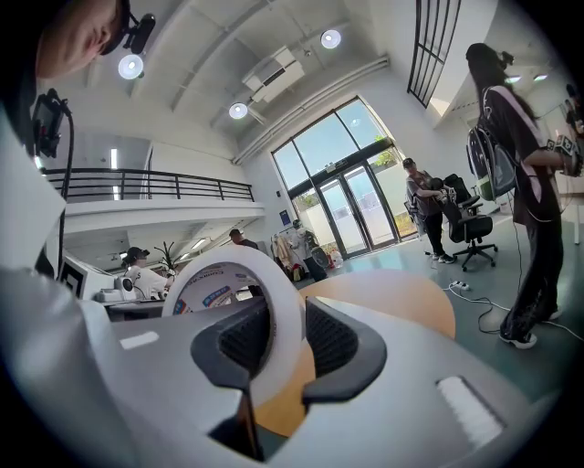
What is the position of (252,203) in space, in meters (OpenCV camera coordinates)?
(-1.328, -0.786, 4.335)

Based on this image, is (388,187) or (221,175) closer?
(388,187)

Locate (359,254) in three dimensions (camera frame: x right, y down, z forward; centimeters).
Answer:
(193.4, 79.3, 377.6)

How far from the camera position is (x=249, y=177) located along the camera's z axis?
4968mm

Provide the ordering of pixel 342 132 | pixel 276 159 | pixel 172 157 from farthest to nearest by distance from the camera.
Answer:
pixel 276 159 > pixel 342 132 > pixel 172 157

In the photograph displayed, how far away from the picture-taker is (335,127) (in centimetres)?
361.2

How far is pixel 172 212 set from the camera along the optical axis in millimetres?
2214

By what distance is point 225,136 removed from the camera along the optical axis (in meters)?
4.53

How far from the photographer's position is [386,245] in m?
3.37

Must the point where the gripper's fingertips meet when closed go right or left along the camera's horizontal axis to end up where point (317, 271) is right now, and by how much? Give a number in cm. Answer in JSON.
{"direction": "right", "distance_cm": 54.9}

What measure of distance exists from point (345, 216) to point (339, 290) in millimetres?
3440

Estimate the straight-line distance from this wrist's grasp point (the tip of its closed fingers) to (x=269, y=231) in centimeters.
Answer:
475.7

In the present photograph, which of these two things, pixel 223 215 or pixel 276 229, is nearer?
pixel 223 215

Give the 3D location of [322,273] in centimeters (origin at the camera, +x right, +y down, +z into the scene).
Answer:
(67.4, 105.8, 302.7)

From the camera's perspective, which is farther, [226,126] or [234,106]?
[226,126]

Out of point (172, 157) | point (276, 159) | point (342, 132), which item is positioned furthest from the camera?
point (276, 159)

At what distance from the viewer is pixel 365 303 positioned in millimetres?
536

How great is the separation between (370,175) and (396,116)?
5.902 feet

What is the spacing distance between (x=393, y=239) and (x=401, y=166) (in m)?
1.96

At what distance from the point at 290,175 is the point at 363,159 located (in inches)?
91.62

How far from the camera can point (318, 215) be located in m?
4.22

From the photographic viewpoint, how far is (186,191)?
2967 millimetres

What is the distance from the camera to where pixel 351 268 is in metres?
3.08

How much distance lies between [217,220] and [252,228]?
6.355ft

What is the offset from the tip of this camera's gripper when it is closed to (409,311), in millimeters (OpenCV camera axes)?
(419, 244, 251)

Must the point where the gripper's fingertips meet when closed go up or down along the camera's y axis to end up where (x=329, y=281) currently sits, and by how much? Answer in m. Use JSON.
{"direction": "down", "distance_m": 0.343}

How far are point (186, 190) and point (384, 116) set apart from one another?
219.37 inches
